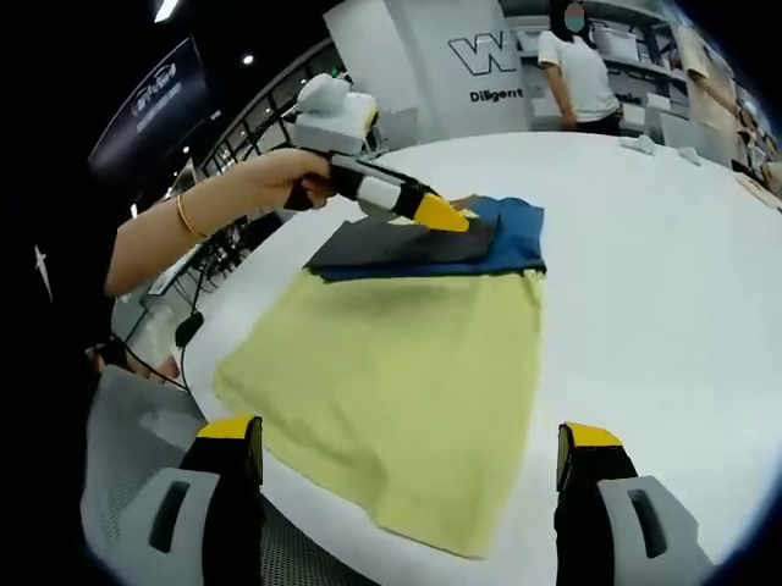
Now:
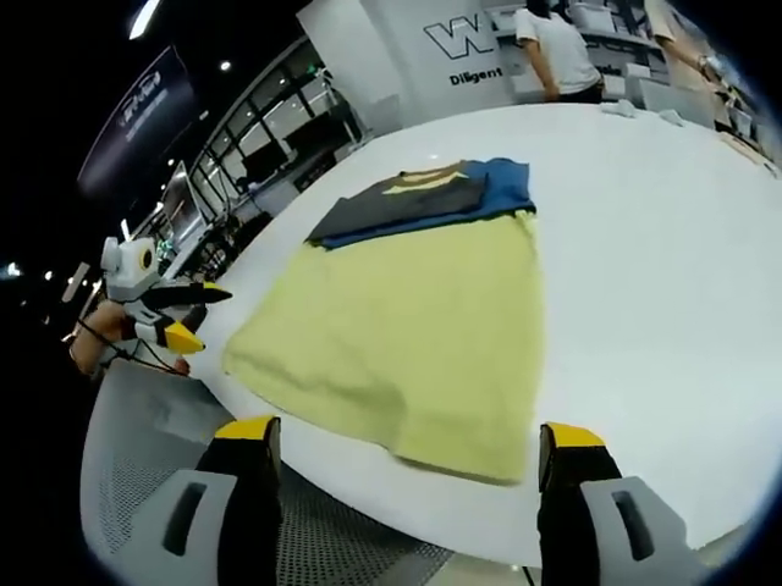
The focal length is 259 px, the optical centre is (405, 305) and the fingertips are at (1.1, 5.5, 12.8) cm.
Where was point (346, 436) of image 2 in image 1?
[328, 490]
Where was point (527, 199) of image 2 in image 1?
[538, 257]
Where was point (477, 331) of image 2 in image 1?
[465, 410]
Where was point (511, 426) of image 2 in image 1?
[486, 508]
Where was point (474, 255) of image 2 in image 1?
[474, 320]
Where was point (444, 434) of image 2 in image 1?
[421, 509]
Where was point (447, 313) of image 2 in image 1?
[438, 384]
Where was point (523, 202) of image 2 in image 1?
[534, 259]
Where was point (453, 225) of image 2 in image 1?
[457, 276]
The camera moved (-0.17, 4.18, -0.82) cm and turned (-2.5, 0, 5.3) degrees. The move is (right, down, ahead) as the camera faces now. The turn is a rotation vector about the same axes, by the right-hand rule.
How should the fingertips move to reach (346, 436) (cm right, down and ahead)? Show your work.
Same point in image 1: (328, 490)
Lens distortion: too large to triangulate
Estimated depth ≈ 16.0 cm
Right of the camera ≈ -4.1 cm
Down from the camera ≈ 9.2 cm
Offset = (right, down, depth) - fingertips = (-4.1, 9.2, 16.0) - (1.1, 5.5, 12.8) = (-5.2, 3.7, 3.2) cm
Is that point where the fingertips would close? no
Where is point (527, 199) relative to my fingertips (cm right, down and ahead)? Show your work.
Same point in image 1: (538, 257)
Lens distortion: too large to triangulate
Estimated depth ≈ 23.8 cm
Right of the camera ≈ 13.0 cm
Down from the camera ≈ -11.3 cm
Offset = (right, down, depth) - fingertips = (13.0, -11.3, 23.8) - (1.1, 5.5, 12.8) = (11.9, -16.8, 11.0) cm
Is that point where the fingertips would close? no
